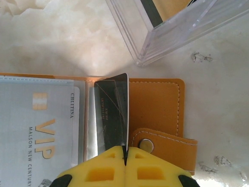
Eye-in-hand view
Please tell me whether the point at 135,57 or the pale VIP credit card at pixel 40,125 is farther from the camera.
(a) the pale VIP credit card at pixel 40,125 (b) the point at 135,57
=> (b) the point at 135,57
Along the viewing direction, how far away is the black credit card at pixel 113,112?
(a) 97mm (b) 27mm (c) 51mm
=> (a) 97mm
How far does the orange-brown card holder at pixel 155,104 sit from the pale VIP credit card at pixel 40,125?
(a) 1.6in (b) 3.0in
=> (b) 3.0in
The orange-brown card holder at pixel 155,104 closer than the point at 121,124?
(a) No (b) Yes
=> (a) No
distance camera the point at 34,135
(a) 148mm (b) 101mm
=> (b) 101mm
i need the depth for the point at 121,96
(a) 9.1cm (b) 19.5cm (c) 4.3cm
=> (a) 9.1cm
